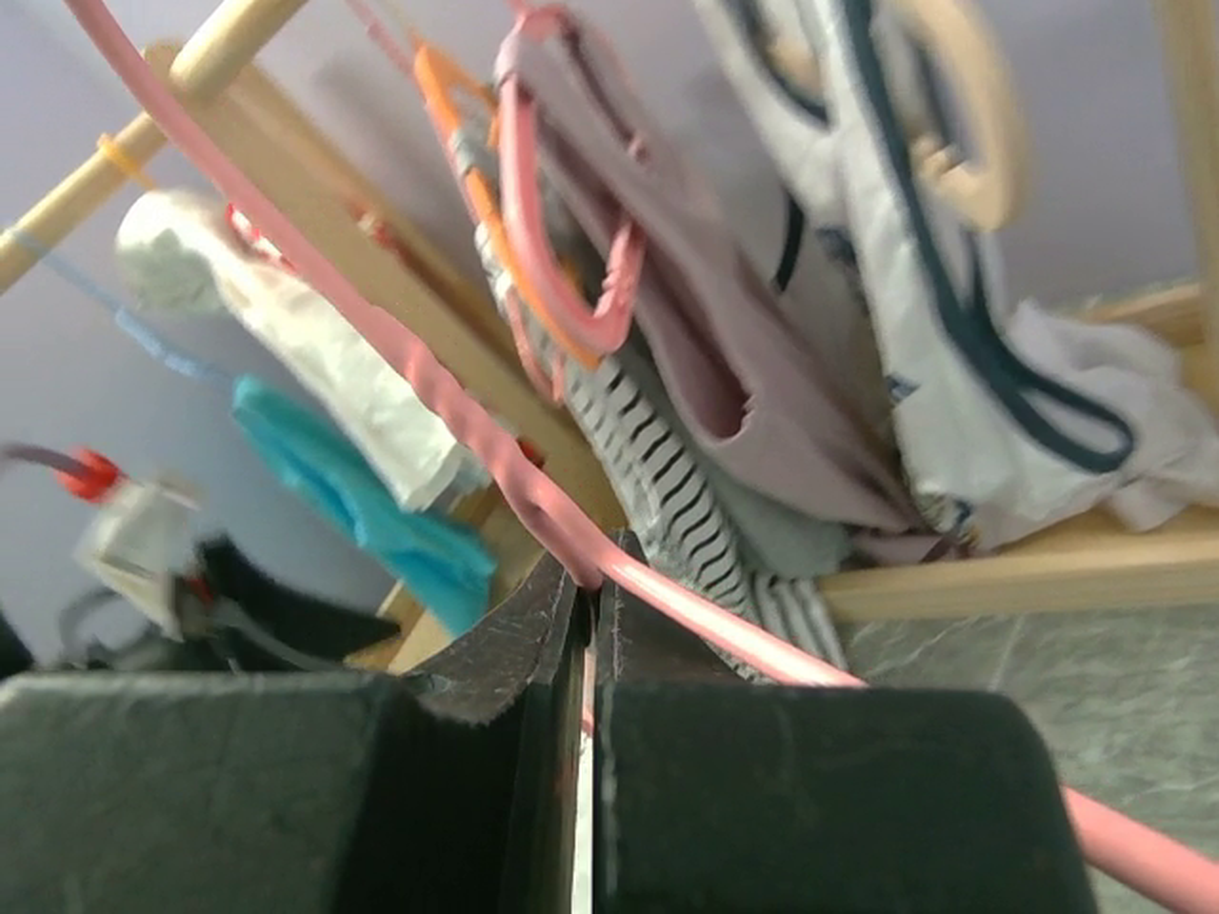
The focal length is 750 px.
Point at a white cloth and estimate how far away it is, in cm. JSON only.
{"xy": [183, 265], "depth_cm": 61.6}
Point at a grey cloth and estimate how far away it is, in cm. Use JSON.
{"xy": [759, 404], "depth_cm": 40.2}
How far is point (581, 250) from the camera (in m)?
0.387
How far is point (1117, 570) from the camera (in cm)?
46.4
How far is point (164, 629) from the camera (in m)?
0.338
